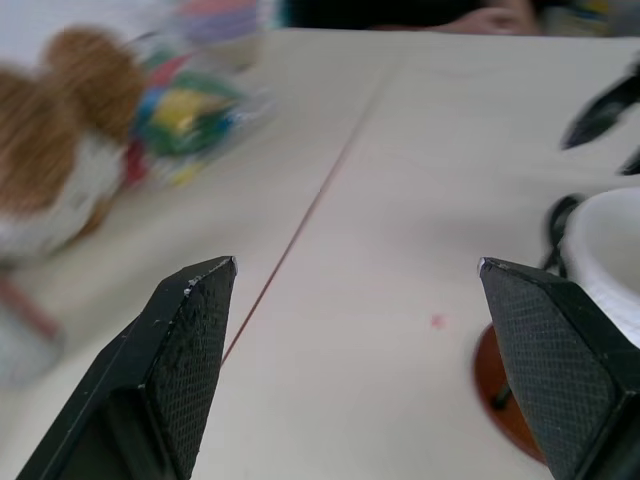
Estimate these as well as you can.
Give the depth of the spot at (607, 96) relative to the camera. No need to be exact. Answer: 26 cm
How far back from the lens is the spot at (252, 275)? No need to be exact. Answer: 32 cm
Compared to the spot at (175, 283), how much farther from the lens is the spot at (371, 157)? No need to be exact. Answer: 34 cm
camera to the spot at (588, 395) distance pls
No need to be exact. Answer: 6 cm
Depth estimate for the spot at (172, 315), please. No need to be exact. Answer: 7 cm
Compute the depth of the spot at (512, 305) in camera coordinates. No need to be exact. Answer: 9 cm
